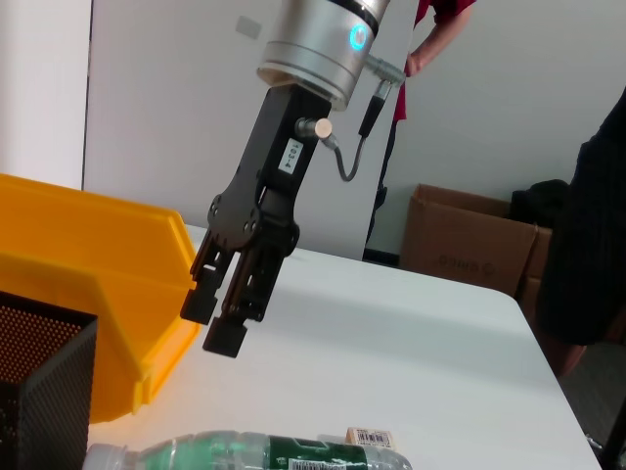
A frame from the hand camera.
[request] What's the distance to the point at column 600, row 211 from the camera position?
[reply] Roughly 1295 mm.
[request] Depth to the point at column 213, row 16, please.
[reply] Roughly 743 mm.
[request] need distance the point at column 340, row 210 to the point at column 213, row 16
[reply] Roughly 294 mm.
[request] Where along the depth axis is the point at column 369, row 154, counting from the camera?
[reply] Roughly 782 mm.
[request] the point at column 245, row 294 or the point at column 340, row 210 nearer to camera
[reply] The point at column 245, row 294.
